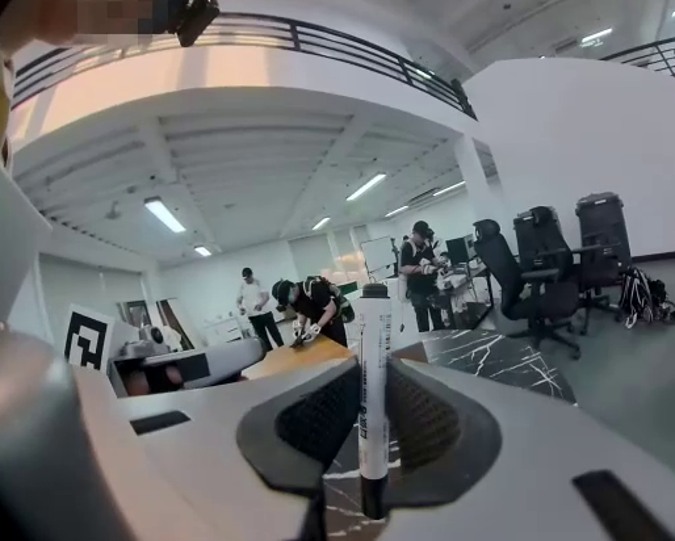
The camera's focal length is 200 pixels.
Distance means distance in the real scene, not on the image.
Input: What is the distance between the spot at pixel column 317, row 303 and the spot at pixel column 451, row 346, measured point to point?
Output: Roughly 1.55 m.
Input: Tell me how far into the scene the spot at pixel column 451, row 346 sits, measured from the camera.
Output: Roughly 0.65 m.
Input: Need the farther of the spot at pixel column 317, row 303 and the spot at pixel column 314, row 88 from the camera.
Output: The spot at pixel column 317, row 303.
